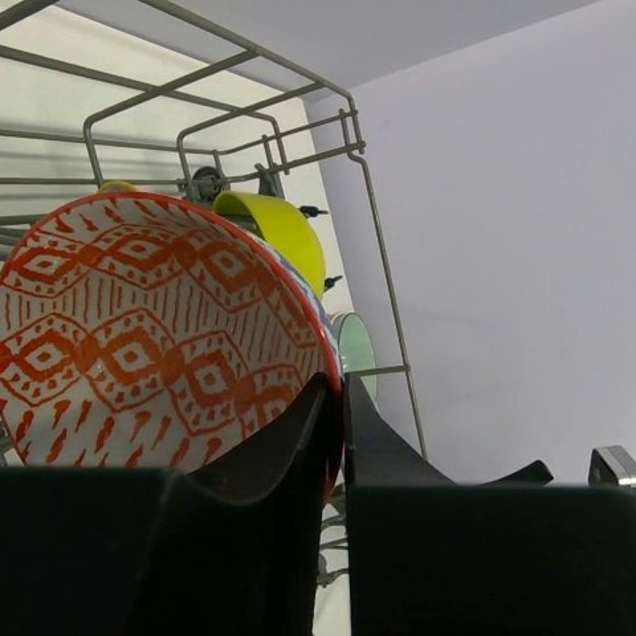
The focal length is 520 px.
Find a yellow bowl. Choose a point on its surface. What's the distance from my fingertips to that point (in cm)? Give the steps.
Where the fingertips would meet: at (336, 383), depth ≈ 14.9 cm
Yellow bowl: at (284, 225), depth ≈ 34.1 cm
Ahead = object depth − fingertip depth = 34.1 − 14.9 = 19.2 cm
Right of the fingertips ≈ -4.2 cm
Down from the fingertips ≈ -8.0 cm
Straight-line distance = √(ahead² + right² + down²) = √(19.2² + (-4.2)² + (-8.0)²) = 21.2 cm
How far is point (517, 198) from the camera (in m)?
0.714
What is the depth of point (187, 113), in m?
0.475
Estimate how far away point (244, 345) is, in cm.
18.1
